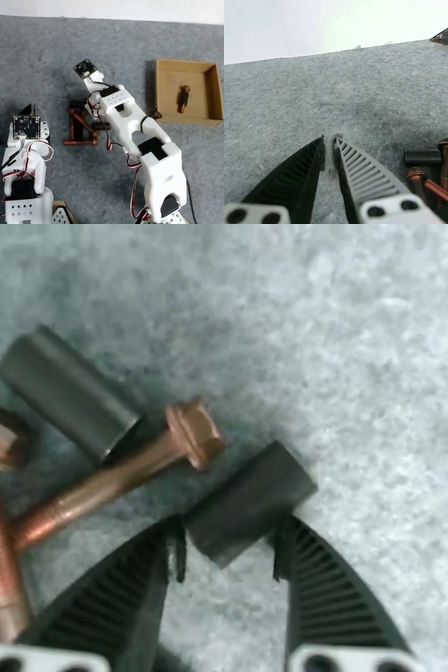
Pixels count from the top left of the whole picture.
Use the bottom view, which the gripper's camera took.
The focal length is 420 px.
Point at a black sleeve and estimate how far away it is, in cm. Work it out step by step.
Location: (248, 498)
Endpoints: (197, 548), (298, 463)
Apparent size = √((298 - 197)² + (548 - 463)²) = 132 px
Physical size ≈ 3.5 cm
Depth = focal length × physical size / apparent size = 420 × 3.5 / 132 = 11.1 cm
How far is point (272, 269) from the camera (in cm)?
11.5
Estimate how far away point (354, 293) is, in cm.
11.7
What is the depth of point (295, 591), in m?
0.093
